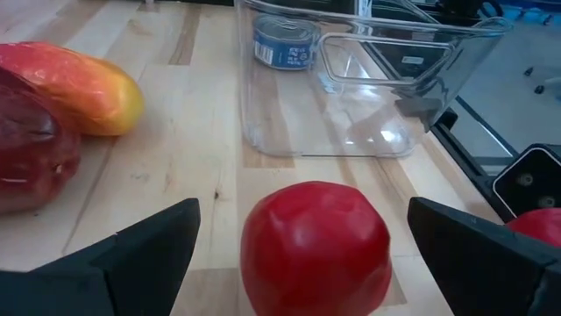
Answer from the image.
**Question:** If a cloth were dragged sideways across the view toward the left, which would be the final one it met, the orange mango or the red round fruit at pixel column 316, row 264?
**Answer:** the orange mango

**Question:** Is the gripper's right side, from the camera's view, the side facing the orange mango?
**Answer:** no

**Question:** If the camera moved only as far as the red round fruit at pixel column 316, row 264 is away, would it still fall short of the orange mango?
**Answer:** yes

